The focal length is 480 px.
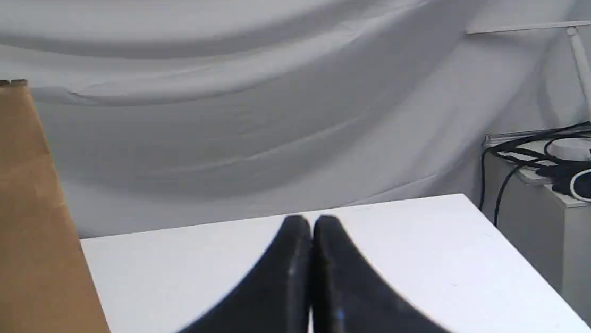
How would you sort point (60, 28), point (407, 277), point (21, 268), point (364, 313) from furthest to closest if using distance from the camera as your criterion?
1. point (60, 28)
2. point (407, 277)
3. point (21, 268)
4. point (364, 313)

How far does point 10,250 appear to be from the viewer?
23.4 cm

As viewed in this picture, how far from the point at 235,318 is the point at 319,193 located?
0.980 m

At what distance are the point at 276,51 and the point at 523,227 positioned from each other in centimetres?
58.6

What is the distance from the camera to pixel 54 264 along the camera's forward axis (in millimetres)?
244

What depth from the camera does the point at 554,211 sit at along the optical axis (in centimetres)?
83.9

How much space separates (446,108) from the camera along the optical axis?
1011mm

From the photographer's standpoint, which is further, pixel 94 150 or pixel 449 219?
pixel 94 150

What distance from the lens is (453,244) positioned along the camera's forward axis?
570mm

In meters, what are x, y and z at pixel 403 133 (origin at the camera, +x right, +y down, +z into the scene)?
(0.230, -0.070, 1.017)

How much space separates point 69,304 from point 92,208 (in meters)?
0.762

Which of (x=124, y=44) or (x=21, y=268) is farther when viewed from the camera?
(x=124, y=44)

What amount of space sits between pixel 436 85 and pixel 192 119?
498 millimetres

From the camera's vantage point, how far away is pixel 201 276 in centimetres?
57.2

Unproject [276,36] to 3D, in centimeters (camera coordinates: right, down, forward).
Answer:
(-3.6, -24.0, 88.1)

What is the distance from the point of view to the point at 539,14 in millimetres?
957

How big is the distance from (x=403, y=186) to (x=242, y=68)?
43.9 centimetres

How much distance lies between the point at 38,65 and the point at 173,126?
24.4cm

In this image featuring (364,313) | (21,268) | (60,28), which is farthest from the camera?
(60,28)

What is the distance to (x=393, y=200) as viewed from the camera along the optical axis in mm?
1070

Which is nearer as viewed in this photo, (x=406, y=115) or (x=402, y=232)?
(x=402, y=232)

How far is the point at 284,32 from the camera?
879 mm

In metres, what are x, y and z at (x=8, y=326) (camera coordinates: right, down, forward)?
(-0.139, 0.077, 0.245)
